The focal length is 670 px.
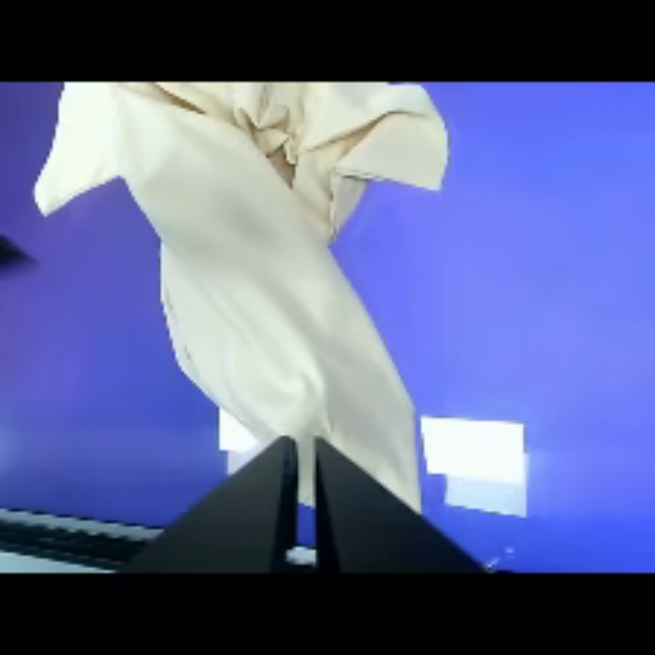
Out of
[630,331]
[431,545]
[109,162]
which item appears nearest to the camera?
[431,545]

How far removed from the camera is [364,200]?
0.503m

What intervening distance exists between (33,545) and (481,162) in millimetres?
538

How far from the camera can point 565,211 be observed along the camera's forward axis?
43.2 centimetres

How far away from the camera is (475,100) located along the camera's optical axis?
463mm

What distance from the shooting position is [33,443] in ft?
2.225

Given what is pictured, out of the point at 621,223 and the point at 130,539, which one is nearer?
the point at 621,223

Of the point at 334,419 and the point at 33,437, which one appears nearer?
the point at 334,419

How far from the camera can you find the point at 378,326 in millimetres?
494

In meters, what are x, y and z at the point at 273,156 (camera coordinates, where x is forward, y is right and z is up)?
(0.530, -0.009, 0.164)

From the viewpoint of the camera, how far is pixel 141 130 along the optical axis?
0.542m

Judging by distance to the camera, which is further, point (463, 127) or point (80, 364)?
point (80, 364)

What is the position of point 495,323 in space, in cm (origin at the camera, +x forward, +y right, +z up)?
(45.2, 14.3, 2.8)

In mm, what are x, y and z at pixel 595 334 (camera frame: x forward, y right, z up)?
(422, 195, 18)

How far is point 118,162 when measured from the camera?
0.571m

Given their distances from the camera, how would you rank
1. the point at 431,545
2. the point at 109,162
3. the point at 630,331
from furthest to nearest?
the point at 109,162 → the point at 630,331 → the point at 431,545

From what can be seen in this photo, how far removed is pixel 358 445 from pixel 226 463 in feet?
0.480

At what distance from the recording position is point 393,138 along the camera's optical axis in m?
0.482

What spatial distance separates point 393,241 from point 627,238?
15.2 cm

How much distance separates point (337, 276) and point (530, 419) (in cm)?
17.1

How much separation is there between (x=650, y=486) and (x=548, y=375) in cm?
8.8

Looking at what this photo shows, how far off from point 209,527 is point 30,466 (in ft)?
2.042

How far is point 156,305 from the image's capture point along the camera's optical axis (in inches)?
23.71
